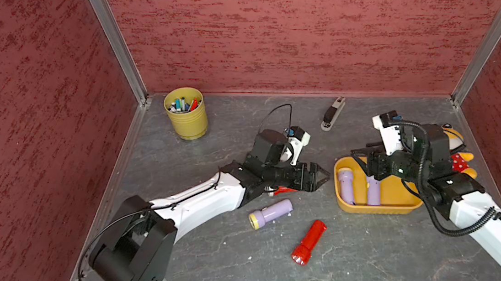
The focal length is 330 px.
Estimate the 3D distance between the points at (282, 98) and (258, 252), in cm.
57.2
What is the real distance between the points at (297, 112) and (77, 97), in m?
0.67
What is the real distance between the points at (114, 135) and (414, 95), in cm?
108.2
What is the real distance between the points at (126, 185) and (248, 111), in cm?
46.0
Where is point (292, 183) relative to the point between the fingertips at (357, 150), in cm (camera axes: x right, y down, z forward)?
-16.1, 7.3, -4.8
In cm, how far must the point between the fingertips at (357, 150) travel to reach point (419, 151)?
21.1
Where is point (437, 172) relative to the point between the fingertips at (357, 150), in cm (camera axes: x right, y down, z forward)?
10.9, 2.7, -19.1
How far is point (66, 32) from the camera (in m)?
0.84
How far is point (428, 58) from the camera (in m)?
1.14
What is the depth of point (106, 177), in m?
1.04
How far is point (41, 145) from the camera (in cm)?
75.6
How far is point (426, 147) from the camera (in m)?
0.61
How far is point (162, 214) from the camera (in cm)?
48.1
